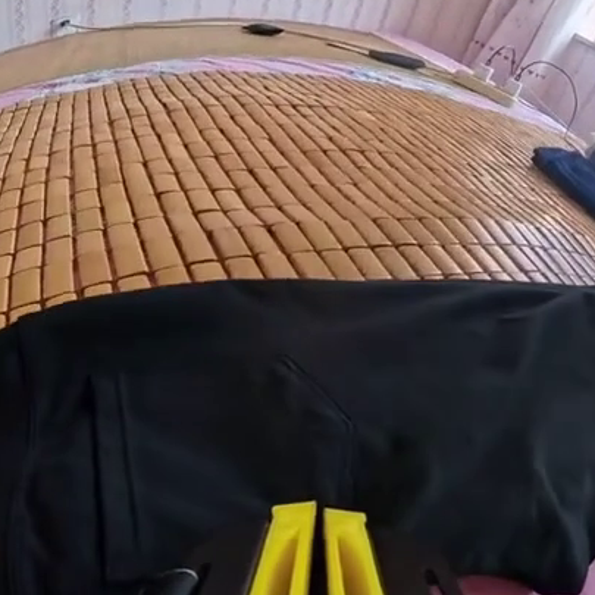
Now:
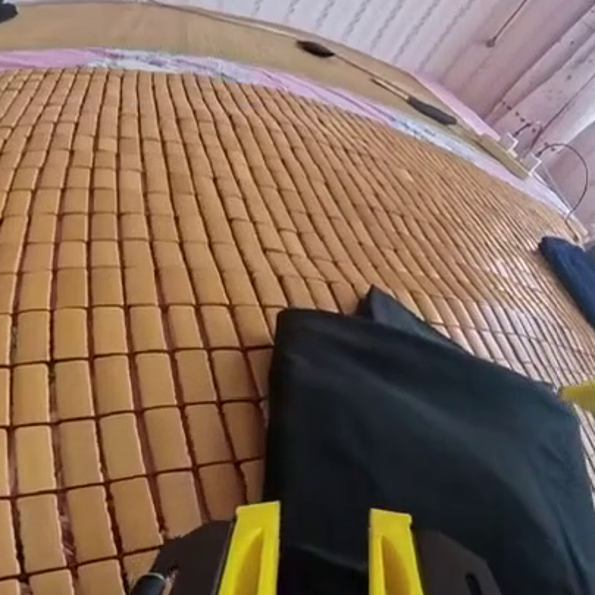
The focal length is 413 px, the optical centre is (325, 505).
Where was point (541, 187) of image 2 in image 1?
[530, 111]
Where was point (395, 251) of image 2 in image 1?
[355, 185]
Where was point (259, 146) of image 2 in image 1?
[195, 123]
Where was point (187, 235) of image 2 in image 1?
[111, 220]
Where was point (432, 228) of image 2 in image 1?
[400, 158]
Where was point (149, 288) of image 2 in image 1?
[63, 279]
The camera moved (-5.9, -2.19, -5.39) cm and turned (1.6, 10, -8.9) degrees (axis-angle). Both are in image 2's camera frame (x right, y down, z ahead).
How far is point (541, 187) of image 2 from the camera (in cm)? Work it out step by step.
In image 1: (530, 111)
Lens distortion: too large to triangulate
Depth by eye ≈ 93.4 cm
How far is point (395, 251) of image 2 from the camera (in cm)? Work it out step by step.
In image 1: (355, 185)
Lens distortion: too large to triangulate
Depth by eye ≈ 40.1 cm
